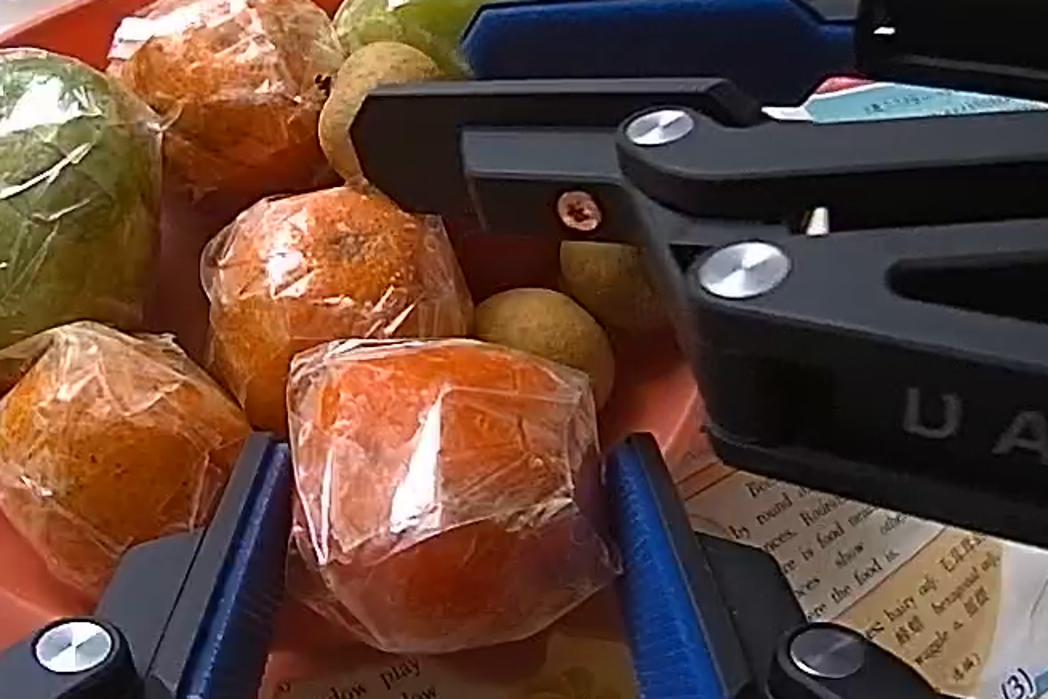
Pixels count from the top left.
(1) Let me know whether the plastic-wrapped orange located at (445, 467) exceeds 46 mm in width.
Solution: No
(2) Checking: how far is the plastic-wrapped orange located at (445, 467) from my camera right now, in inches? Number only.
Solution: 4.0
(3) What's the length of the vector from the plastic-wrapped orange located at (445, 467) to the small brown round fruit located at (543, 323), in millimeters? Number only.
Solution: 58
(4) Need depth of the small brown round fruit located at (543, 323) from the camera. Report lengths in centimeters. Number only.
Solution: 15.8
